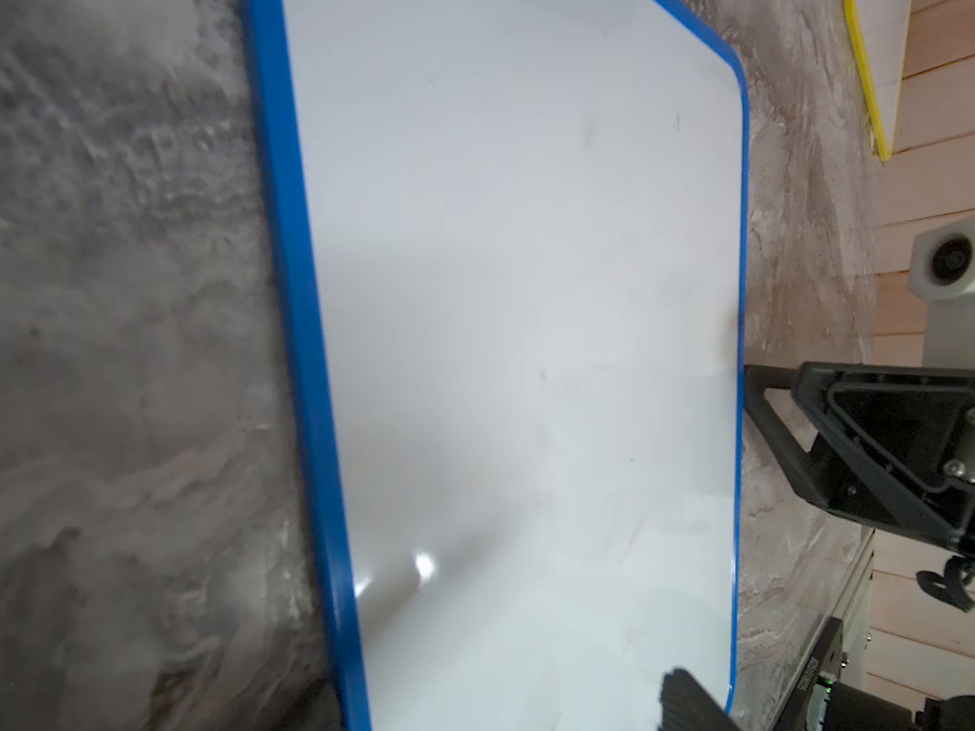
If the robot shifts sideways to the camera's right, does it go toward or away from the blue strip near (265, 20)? Away from
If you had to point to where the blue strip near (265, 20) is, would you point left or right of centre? Left
